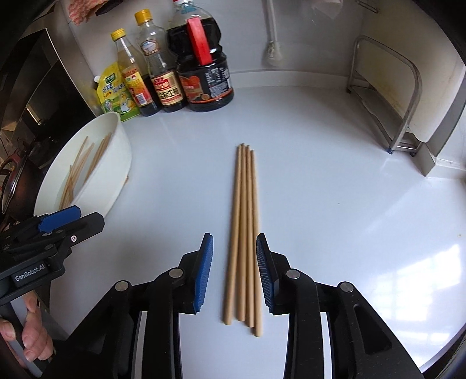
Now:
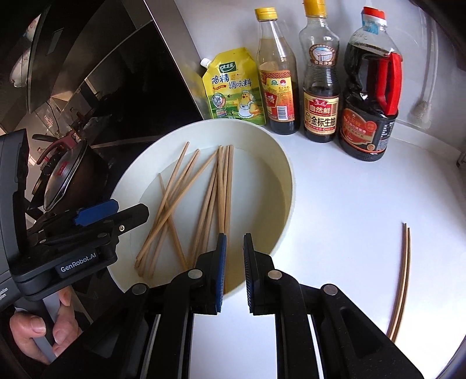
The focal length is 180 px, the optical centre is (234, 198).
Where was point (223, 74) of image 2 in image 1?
[108, 84]
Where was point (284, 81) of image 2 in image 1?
[134, 75]
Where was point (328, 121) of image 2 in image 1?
[171, 92]
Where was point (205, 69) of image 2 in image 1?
[97, 84]
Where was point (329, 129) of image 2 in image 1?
[175, 97]
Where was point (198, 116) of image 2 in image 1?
hidden
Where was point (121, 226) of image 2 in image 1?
moved
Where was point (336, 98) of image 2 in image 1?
[170, 72]
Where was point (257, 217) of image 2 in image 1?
hidden
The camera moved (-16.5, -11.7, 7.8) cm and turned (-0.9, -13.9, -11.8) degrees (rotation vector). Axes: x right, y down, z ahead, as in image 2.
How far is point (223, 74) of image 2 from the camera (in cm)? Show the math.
In image 1: (108, 84)
Lens distortion: too large to triangulate
Depth ~ 31.0 cm
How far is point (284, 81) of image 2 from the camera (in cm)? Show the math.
In image 1: (134, 75)
Lens distortion: too large to triangulate
Depth ~ 23.0 cm
